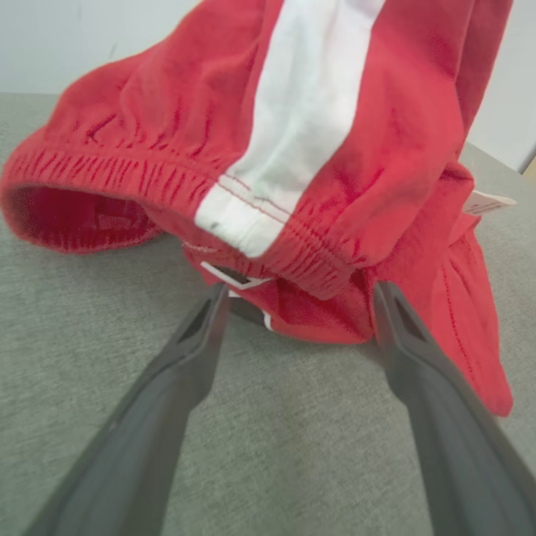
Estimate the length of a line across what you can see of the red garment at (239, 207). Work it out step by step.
Real span ≈ 18.5 cm
Opposite edges: (1, 207), (460, 207)
Apparent span = 460 − 1 = 459 px
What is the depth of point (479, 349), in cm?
18.8
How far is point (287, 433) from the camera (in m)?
0.134
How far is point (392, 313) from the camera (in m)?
0.092
